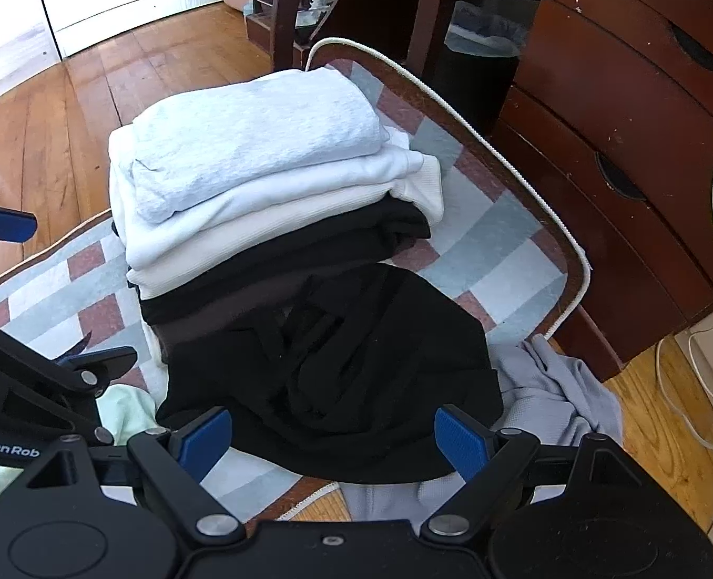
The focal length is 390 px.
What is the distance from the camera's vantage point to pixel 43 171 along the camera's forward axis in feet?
2.132

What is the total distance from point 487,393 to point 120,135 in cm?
53.7

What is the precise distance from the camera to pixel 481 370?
0.410m

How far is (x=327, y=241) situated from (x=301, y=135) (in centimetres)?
12.6

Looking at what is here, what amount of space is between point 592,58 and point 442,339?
1.175 feet

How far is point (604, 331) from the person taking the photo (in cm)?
43.0

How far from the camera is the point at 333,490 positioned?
399 millimetres

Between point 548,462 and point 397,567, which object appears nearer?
point 397,567

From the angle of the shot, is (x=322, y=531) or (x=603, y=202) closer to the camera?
(x=322, y=531)

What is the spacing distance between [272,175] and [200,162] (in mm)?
73

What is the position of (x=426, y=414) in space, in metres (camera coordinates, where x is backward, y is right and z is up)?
(-0.377, 0.072, -0.125)

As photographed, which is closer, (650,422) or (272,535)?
(272,535)

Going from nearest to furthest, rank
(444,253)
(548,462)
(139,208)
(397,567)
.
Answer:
(397,567)
(548,462)
(139,208)
(444,253)

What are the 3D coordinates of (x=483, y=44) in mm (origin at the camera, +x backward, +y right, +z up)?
(-560, 228, 433)

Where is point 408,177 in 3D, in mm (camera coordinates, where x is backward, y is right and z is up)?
(-451, 63, 134)

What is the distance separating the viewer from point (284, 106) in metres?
0.383

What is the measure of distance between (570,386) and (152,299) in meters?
0.499

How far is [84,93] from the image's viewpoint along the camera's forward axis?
0.819 meters

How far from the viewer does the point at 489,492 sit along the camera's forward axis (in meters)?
0.062

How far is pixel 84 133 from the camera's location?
2.351 feet

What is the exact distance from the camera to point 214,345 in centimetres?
40.4

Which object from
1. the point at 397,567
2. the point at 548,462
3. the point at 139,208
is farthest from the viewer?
the point at 139,208

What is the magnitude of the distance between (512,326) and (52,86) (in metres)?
1.465
